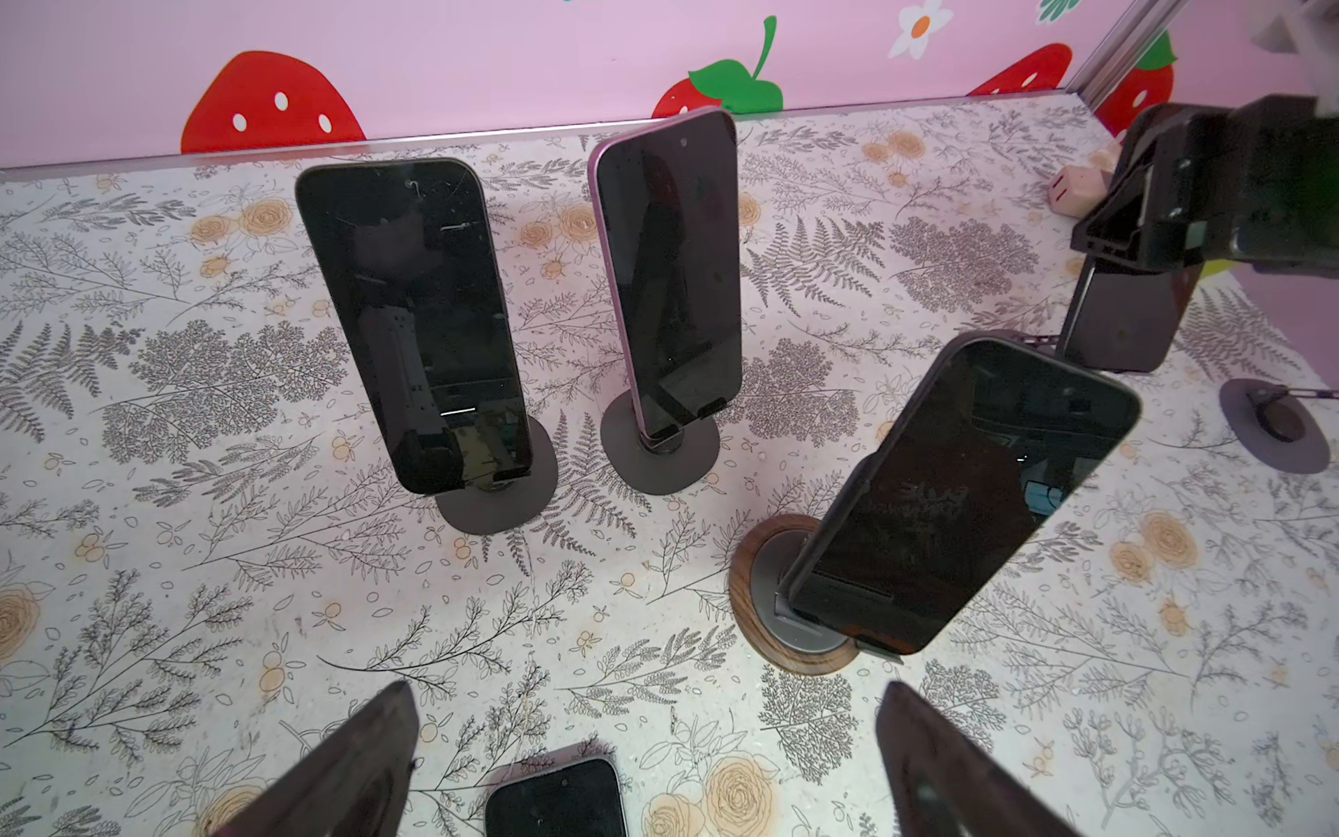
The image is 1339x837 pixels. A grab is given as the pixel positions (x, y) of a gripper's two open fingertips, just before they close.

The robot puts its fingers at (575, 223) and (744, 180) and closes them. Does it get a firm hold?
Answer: Yes

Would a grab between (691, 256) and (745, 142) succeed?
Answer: No

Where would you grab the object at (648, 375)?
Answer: [[574, 231], [748, 180]]

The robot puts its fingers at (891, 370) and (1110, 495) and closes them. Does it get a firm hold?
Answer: Yes

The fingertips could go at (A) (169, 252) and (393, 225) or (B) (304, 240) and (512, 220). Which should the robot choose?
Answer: B

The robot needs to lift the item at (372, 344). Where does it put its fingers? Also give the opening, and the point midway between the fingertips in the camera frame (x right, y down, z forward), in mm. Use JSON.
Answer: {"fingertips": [[301, 264], [510, 227]], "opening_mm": 89, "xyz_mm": [-108, -81, 209]}

